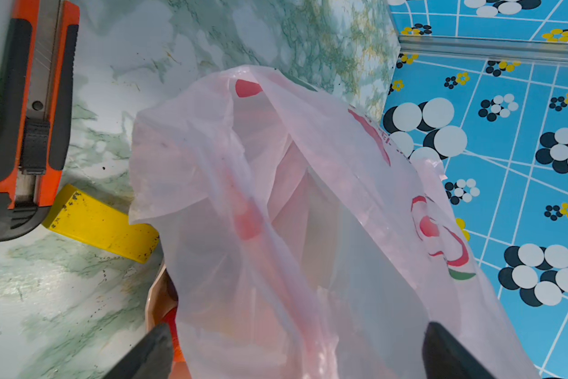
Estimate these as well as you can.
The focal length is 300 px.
**Question:** Is the gripper going to be short of the orange-and-black utility knife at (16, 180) even after moving 2 inches in the direction it points? (yes/no)
**Answer:** yes

**Question:** which way to nudge the arm for the orange-and-black utility knife, left or right
**Answer:** left

